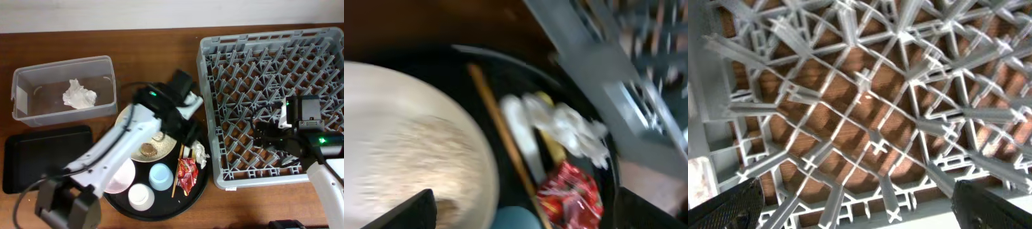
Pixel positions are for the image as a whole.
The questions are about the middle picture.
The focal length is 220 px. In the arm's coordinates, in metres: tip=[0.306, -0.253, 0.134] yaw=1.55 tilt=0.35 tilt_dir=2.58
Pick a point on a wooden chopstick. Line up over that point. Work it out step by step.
Wooden chopstick: at (510, 144)
Spot straight below the gripper: (502, 135)
Offset right in the picture ≈ 0.008 m
Offset up in the picture ≈ -0.010 m
Picture right, in the arm's axes = (cos(yaw), sin(yaw)) = (cos(1.55), sin(1.55)) = (0.021, 1.000)
Picture up, in the arm's axes = (-sin(yaw), cos(yaw)) = (-1.000, 0.021)
Move = offset right × picture right + offset up × picture up = 0.008 × (0.021, 1.000) + (-0.010) × (-1.000, 0.021) = (0.010, 0.008) m
Goal = tip + move = (0.306, -0.253) + (0.010, 0.008) = (0.316, -0.245) m
Length of the move = √(0.010² + 0.008²) = 0.013 m
Lined up to begin with (within 0.02 m)? 0.013 < 0.02, so yes
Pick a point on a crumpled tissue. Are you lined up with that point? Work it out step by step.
Crumpled tissue: at (570, 128)
Spot straight below the gripper: (502, 135)
Offset right in the picture ≈ 0.065 m
Offset up in the picture ≈ 0.009 m
Picture right, in the arm's axes = (cos(yaw), sin(yaw)) = (cos(1.55), sin(1.55)) = (0.021, 1.000)
Picture up, in the arm's axes = (-sin(yaw), cos(yaw)) = (-1.000, 0.021)
Move = offset right × picture right + offset up × picture up = 0.065 × (0.021, 1.000) + 0.009 × (-1.000, 0.021) = (-0.008, 0.065) m
Goal = tip + move = (0.306, -0.253) + (-0.008, 0.065) = (0.298, -0.188) m
Length of the move = √((-0.008)² + 0.065²) = 0.065 m
Lined up (within 0.02 m)? 0.065 ≥ 0.02, so no
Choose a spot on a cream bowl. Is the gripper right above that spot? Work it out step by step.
Cream bowl: at (370, 108)
Spot straight below the gripper: (502, 135)
Offset right in the picture ≈ -0.117 m
Offset up in the picture ≈ 0.031 m
Picture right, in the arm's axes = (cos(yaw), sin(yaw)) = (cos(1.55), sin(1.55)) = (0.021, 1.000)
Picture up, in the arm's axes = (-sin(yaw), cos(yaw)) = (-1.000, 0.021)
Move = offset right × picture right + offset up × picture up = -0.117 × (0.021, 1.000) + 0.031 × (-1.000, 0.021) = (-0.033, -0.116) m
Goal = tip + move = (0.306, -0.253) + (-0.033, -0.116) = (0.273, -0.369) m
Length of the move = √((-0.033)² + (-0.116)²) = 0.121 m
Lined up (within 0.02 m)? 0.121 ≥ 0.02, so no
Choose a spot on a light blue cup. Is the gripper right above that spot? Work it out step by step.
Light blue cup: at (519, 227)
Spot straight below the gripper: (502, 135)
Offset right in the picture ≈ 0.018 m
Offset up in the picture ≈ -0.105 m
Picture right, in the arm's axes = (cos(yaw), sin(yaw)) = (cos(1.55), sin(1.55)) = (0.021, 1.000)
Picture up, in the arm's axes = (-sin(yaw), cos(yaw)) = (-1.000, 0.021)
Move = offset right × picture right + offset up × picture up = 0.018 × (0.021, 1.000) + (-0.105) × (-1.000, 0.021) = (0.105, 0.016) m
Goal = tip + move = (0.306, -0.253) + (0.105, 0.016) = (0.411, -0.237) m
Length of the move = √(0.105² + 0.016²) = 0.106 m
Lined up (within 0.02 m)? 0.106 ≥ 0.02, so no
